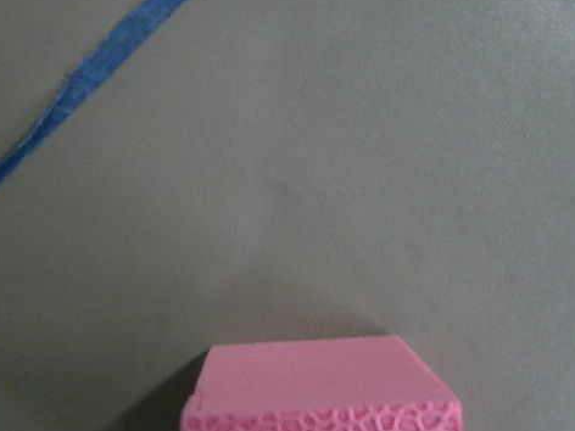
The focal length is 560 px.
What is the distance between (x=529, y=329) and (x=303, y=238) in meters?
0.078

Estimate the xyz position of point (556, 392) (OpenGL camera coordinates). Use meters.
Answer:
(0.086, -0.057, -0.184)

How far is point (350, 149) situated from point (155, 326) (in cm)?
8.4

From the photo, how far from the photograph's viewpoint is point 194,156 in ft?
0.586

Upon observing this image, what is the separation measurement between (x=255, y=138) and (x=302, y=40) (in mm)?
34

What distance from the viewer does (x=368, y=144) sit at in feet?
0.591

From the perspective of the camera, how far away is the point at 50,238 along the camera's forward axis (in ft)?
0.583

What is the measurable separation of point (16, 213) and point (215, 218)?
0.064 m

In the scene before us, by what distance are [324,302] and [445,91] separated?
0.252 ft

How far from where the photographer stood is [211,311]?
179 mm

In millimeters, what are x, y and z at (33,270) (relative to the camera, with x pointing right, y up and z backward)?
(-82, -18, -177)

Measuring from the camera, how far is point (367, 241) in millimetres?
181

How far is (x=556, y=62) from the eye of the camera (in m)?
0.182

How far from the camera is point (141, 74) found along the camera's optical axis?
0.583 ft

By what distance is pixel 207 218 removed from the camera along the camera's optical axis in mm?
179

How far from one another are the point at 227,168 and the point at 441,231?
7.1 cm

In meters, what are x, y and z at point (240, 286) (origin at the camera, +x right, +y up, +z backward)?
(-0.015, -0.023, -0.180)

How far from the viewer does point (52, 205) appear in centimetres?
17.8
